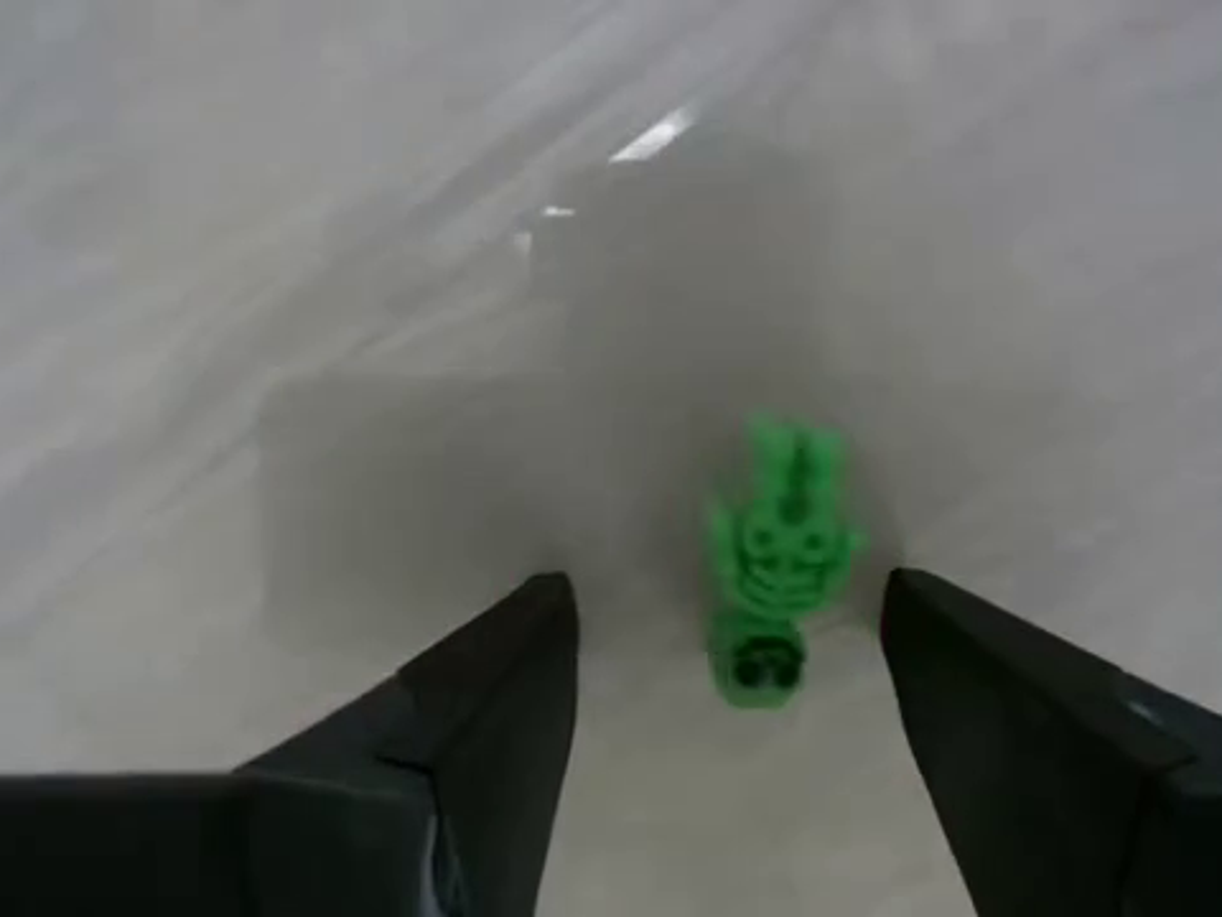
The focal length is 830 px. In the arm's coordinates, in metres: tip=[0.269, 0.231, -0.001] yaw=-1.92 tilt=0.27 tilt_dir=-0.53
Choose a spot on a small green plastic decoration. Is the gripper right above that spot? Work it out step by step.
Small green plastic decoration: pixel (772, 551)
Going straight down, the gripper lands at: (729, 609)
Offset right in the picture ≈ 0.004 m
Offset up in the picture ≈ 0.010 m
Picture right, in the arm's axes = (cos(yaw), sin(yaw)) = (cos(-1.92), sin(-1.92)) = (-0.342, -0.940)
Picture up, in the arm's axes = (-sin(yaw), cos(yaw)) = (0.940, -0.342)
Move = offset right × picture right + offset up × picture up = 0.004 × (-0.342, -0.940) + 0.010 × (0.940, -0.342) = (0.008, -0.007) m
Goal = tip + move = (0.269, 0.231) + (0.008, -0.007) = (0.277, 0.224) m
Distance to move = √(0.008² + (-0.007)²) = 0.011 m
Lined up (within 0.02 m)? 0.011 < 0.02, so yes
